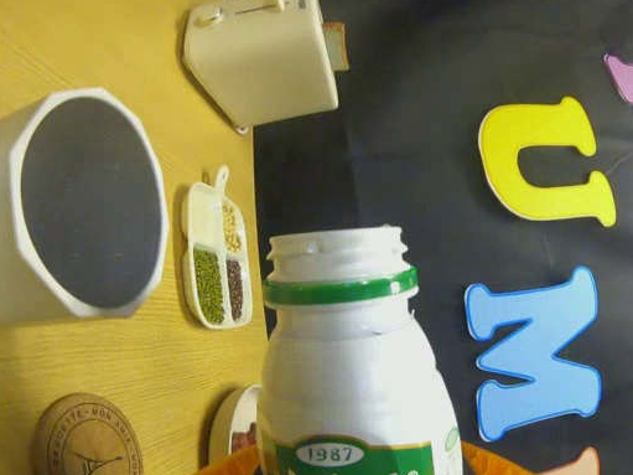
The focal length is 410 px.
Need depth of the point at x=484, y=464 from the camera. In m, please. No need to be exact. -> It's about 0.10 m away.
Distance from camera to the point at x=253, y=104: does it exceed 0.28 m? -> Yes.
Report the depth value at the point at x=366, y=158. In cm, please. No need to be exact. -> It's about 73 cm away.
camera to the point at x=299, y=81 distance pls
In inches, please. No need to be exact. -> Roughly 18 in from the viewpoint.
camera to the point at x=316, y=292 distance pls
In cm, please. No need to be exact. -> It's roughly 9 cm from the lens.
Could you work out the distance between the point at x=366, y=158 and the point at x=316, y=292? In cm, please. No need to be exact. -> I get 67 cm.
